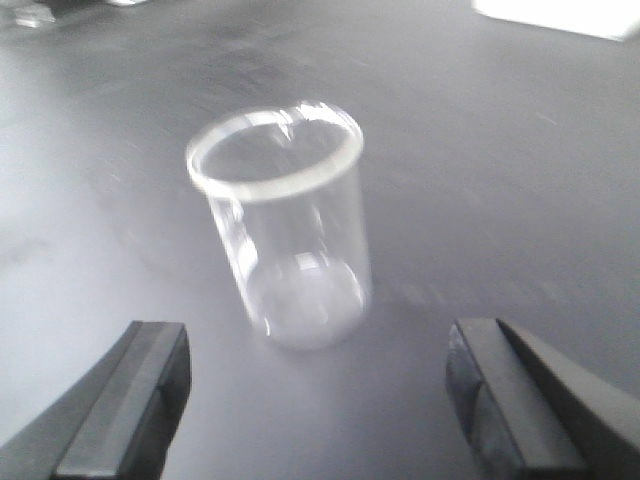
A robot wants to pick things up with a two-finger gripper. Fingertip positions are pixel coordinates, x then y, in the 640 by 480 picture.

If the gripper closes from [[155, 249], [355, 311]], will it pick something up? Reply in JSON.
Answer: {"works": false, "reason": "slips"}

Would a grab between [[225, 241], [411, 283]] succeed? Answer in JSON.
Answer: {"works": false, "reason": "finger_hits_object"}

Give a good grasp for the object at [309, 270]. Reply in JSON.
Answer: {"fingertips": [[180, 234], [388, 193]]}

